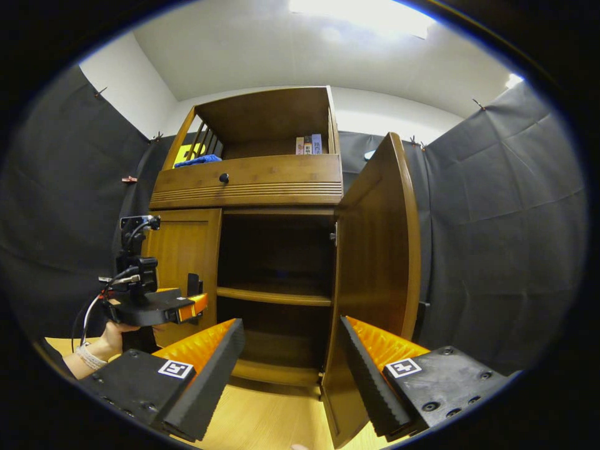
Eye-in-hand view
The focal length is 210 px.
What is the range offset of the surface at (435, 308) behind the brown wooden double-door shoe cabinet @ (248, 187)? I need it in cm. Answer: It's 33.0 cm deeper.
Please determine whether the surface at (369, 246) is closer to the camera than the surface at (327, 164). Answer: Yes.
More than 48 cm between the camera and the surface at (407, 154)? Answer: Yes.
